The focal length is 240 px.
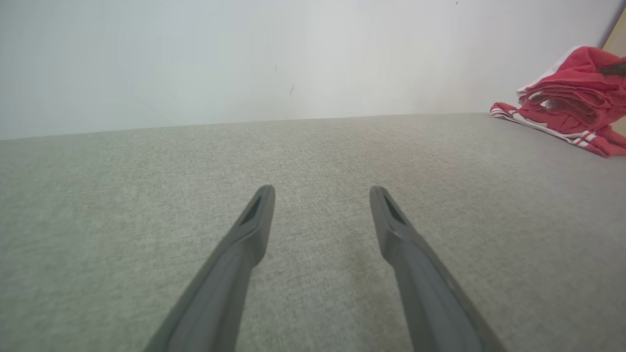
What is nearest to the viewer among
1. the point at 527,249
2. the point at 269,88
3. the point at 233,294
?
the point at 233,294

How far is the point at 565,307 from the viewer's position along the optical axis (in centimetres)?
9.8

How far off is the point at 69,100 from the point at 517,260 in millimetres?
533

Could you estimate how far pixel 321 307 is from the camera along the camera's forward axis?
0.086 meters

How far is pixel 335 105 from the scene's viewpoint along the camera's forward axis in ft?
1.703

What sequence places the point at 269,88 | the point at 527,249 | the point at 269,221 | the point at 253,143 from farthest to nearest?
the point at 269,88, the point at 253,143, the point at 527,249, the point at 269,221

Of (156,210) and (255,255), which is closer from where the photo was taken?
(255,255)

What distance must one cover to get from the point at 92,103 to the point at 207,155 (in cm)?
32.8

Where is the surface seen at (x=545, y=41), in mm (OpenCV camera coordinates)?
(736, -462, 711)

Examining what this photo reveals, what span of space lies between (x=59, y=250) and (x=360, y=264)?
12.4 cm

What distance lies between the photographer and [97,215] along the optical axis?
0.355ft

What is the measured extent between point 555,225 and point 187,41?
47.7 centimetres

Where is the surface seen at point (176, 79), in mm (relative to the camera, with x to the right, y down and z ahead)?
(-220, -172, 374)

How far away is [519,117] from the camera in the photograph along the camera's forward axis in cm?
39.0

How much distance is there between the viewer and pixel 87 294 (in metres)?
0.078

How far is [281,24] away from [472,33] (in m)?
0.499

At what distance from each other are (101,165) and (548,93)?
53.0cm

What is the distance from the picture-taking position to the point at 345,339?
7.8 centimetres

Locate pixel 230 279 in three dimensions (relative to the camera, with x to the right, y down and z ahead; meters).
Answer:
(-0.024, 0.027, 0.068)

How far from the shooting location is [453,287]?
0.062 m

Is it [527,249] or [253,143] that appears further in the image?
[253,143]

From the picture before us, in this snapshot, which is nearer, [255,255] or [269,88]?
[255,255]

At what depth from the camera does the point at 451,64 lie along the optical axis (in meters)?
0.600
